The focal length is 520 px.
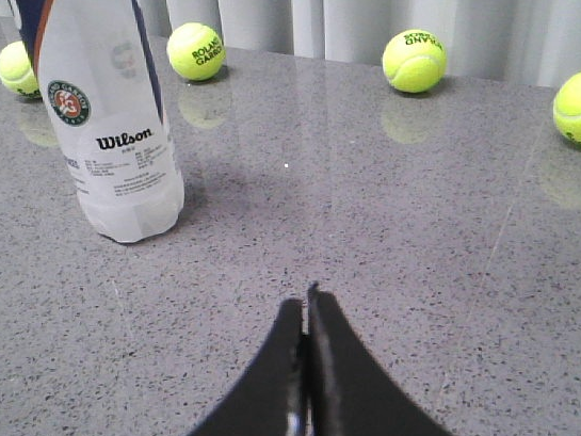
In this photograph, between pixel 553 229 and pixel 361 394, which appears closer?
pixel 361 394

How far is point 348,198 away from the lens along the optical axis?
1.393ft

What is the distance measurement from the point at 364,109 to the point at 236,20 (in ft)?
0.938

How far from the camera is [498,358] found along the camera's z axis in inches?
11.49

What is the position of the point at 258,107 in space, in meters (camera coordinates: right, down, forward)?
(-0.036, -0.124, 0.582)

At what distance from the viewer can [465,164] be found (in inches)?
17.94

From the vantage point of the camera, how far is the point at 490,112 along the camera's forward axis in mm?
534

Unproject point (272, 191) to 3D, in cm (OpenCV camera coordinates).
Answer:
(-1.5, -2.2, 44.0)

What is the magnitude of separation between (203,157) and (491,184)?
0.258 meters

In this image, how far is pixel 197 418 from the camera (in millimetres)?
275

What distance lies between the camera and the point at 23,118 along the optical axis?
58.5 cm

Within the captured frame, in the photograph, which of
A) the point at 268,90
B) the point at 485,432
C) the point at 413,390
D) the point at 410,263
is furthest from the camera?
the point at 268,90

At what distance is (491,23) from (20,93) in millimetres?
552

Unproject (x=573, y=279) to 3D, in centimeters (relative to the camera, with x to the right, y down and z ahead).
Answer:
(18.0, 3.9, 33.6)

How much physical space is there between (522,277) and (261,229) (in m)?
0.184

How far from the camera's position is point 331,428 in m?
0.072

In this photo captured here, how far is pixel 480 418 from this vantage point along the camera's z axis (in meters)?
0.265

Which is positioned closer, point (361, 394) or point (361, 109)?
point (361, 394)

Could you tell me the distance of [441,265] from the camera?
0.354m

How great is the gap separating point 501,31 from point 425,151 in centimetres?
22.9

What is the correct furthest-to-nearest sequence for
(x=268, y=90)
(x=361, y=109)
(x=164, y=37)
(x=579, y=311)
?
(x=164, y=37)
(x=268, y=90)
(x=361, y=109)
(x=579, y=311)

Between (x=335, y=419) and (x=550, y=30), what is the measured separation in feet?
2.014

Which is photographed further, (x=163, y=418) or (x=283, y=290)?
(x=283, y=290)
